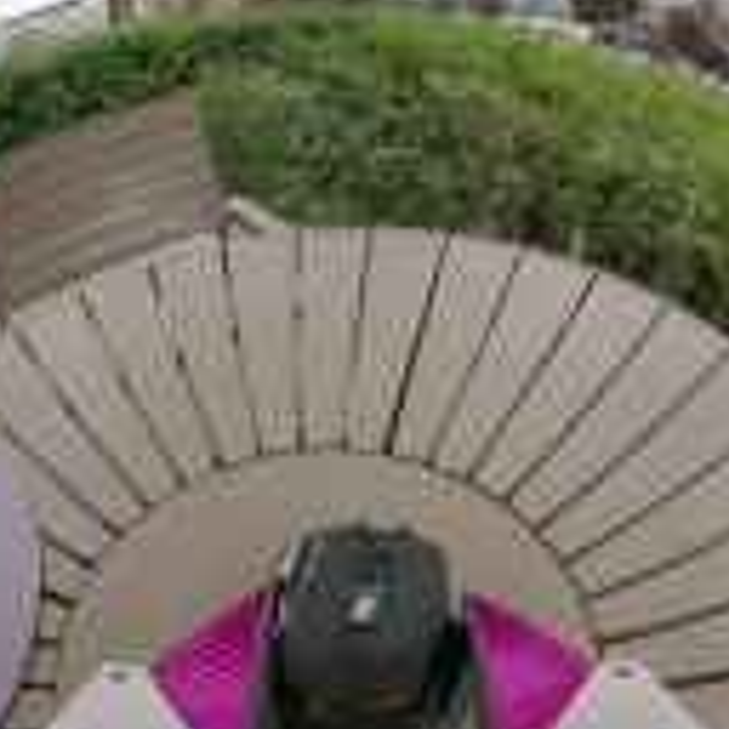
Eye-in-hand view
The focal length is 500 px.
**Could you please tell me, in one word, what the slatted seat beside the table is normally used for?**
Sitting

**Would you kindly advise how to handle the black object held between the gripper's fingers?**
Grip its sides gently; avoid dropping it.

**Report the depth value at the point near (93, 185). In metres, please.**
The depth is 0.772 m.

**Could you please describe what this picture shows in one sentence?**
A gripper with pink ribbed pads is at a dark computer mouse over a round slatted outdoor table, with a slatted seat and green bushes behind.

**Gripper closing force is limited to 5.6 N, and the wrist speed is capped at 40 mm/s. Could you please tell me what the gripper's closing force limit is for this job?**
The gripper's closing force is limited to 5.6 N.

